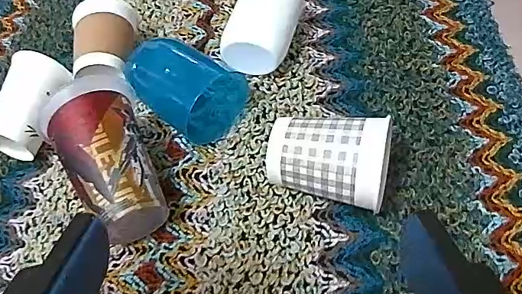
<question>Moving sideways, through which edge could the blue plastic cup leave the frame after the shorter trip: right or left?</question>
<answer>Left</answer>
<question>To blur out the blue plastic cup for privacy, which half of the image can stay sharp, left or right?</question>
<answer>Right</answer>
